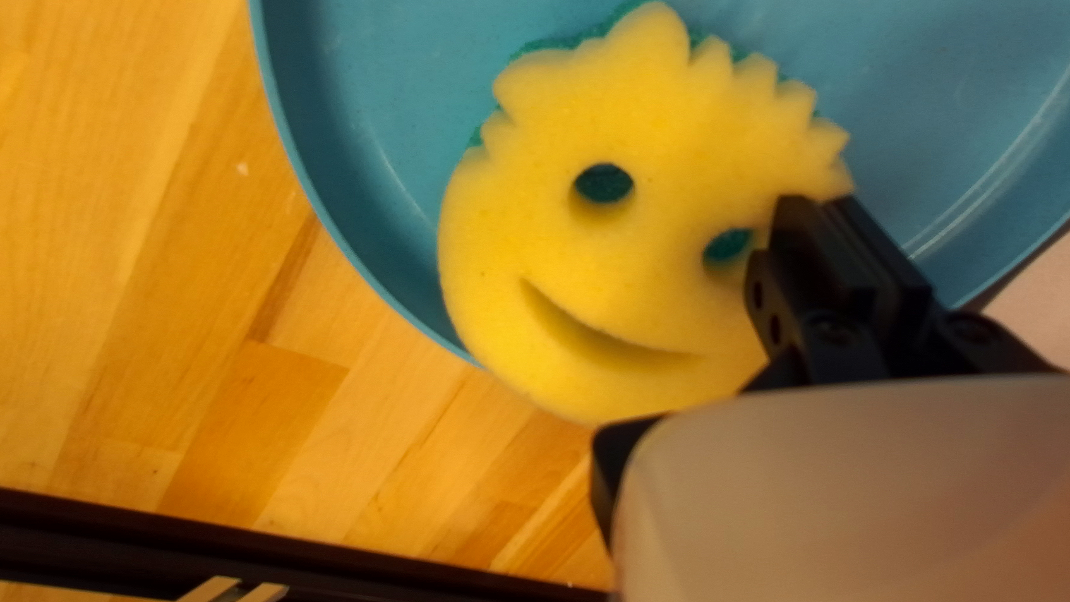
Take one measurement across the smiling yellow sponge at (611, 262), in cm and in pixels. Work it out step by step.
Real size ≈ 9.6 cm
Edge pixels: (542, 407), (718, 38)
Size in the image = √((718 − 542)² + (407 − 38)²) = 409 px
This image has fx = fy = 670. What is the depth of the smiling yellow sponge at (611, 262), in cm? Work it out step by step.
Distance from the camera = focal length × real size ÷ size in the image = 670 × 9.6 ÷ 409 = 15.7 cm
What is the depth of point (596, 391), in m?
0.169
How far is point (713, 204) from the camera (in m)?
0.151
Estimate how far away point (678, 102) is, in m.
0.141
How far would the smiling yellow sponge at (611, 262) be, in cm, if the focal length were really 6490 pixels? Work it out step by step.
Distance from the camera = focal length × real size ÷ size in the image = 6490 × 9.6 ÷ 409 = 152.3 cm
